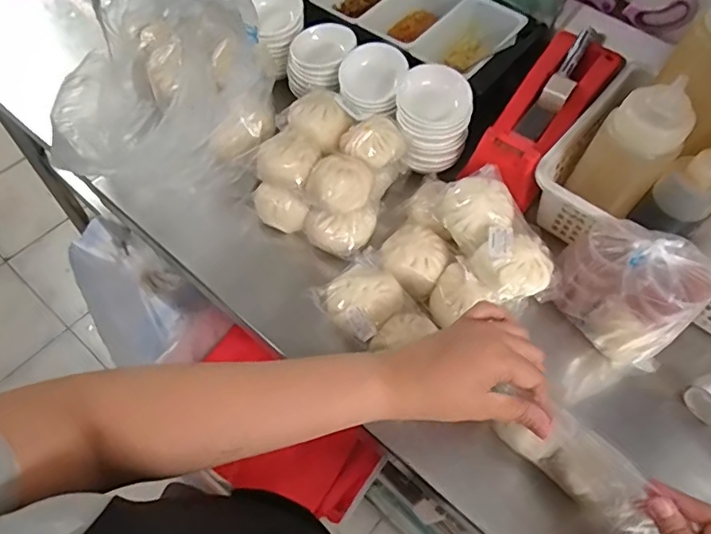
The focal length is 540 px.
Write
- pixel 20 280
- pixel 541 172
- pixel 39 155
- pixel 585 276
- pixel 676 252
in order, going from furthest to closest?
pixel 20 280 → pixel 39 155 → pixel 541 172 → pixel 585 276 → pixel 676 252

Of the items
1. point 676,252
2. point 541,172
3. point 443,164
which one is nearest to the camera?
point 676,252

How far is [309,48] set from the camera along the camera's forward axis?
596mm

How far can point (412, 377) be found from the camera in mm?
368

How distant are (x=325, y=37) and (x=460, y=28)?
162 millimetres

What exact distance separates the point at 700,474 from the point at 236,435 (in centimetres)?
57.9

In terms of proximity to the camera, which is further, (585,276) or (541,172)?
(541,172)

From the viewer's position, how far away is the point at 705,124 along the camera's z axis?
458mm

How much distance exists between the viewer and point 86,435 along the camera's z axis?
30.6 centimetres

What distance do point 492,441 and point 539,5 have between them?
476mm

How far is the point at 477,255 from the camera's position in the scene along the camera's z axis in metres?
0.48

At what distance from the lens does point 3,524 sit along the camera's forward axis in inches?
8.83

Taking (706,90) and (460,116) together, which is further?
(460,116)

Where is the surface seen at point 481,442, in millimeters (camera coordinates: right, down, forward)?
(114, 158, 489)

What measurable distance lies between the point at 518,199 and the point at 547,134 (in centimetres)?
6.8

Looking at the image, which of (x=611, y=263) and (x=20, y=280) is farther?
(x=20, y=280)

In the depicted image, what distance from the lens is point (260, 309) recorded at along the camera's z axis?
2.370 feet

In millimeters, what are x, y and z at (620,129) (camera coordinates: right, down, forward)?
(223, -116, 459)

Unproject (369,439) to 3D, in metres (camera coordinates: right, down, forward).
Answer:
(0.018, 0.224, 0.697)

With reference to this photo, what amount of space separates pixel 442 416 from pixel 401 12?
1.620 ft

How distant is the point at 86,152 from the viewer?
0.40 meters

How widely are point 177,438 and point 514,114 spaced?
0.44m

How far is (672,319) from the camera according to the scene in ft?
1.36
